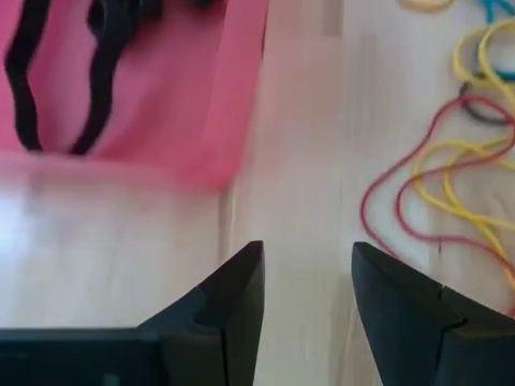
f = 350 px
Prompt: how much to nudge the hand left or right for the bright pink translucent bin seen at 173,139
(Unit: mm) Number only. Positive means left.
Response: +68

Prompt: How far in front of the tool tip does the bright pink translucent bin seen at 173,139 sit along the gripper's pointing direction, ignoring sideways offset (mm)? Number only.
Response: 94

